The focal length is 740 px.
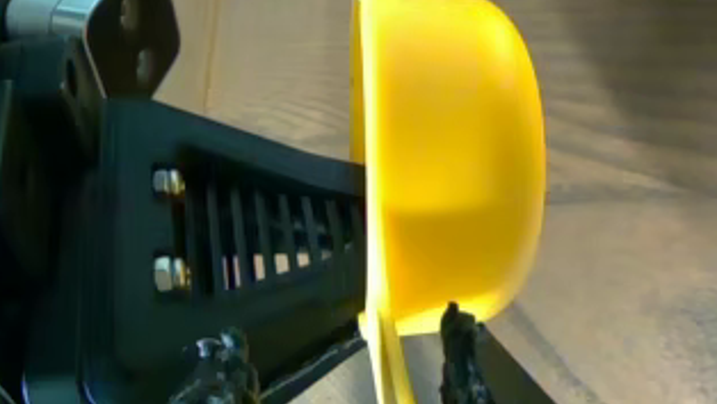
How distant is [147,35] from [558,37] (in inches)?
6.31

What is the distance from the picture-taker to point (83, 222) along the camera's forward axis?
0.424 feet

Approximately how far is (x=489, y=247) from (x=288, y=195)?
1.90 inches

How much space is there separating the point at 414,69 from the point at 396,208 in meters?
0.023

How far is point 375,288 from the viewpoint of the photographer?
0.118 metres

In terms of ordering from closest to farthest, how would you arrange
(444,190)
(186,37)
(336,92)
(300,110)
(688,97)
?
(444,190) < (688,97) < (336,92) < (300,110) < (186,37)

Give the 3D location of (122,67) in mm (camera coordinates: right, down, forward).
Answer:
(-57, -32, 173)

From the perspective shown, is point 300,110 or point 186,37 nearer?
point 300,110

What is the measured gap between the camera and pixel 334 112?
479mm

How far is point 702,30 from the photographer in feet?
0.716

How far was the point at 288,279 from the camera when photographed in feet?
0.451

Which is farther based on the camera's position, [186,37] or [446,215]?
[186,37]

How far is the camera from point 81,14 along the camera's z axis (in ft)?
0.506

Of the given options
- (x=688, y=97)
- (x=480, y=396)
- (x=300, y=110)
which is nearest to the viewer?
(x=480, y=396)

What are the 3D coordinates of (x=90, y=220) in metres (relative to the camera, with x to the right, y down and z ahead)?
(-0.047, 0.003, 0.130)

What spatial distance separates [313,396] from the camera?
473 mm

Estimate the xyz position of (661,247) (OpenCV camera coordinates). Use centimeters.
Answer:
(9.1, 1.3, 22.9)

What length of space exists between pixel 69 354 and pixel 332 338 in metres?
0.049

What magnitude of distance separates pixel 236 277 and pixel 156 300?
0.020 metres

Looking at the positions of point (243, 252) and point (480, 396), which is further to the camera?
point (243, 252)

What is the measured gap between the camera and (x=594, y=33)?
260 millimetres

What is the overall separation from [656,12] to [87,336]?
198mm

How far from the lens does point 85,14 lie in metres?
0.154
